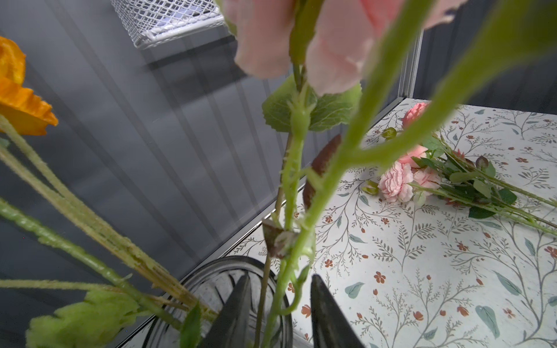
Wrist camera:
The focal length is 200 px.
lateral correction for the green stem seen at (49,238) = left
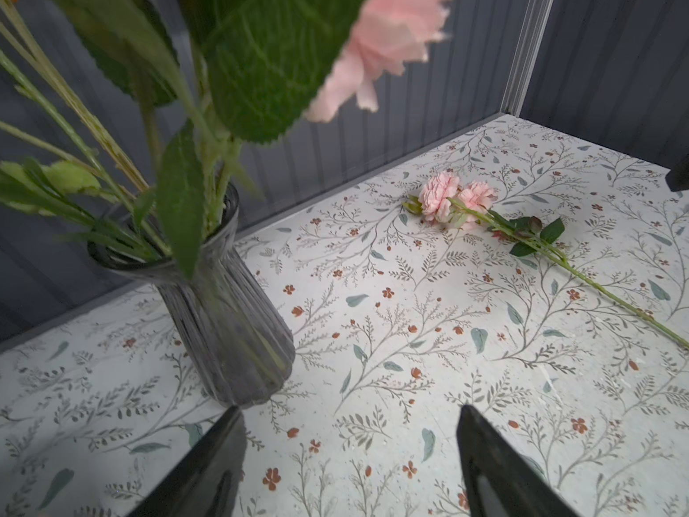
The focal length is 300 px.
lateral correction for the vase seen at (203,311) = left
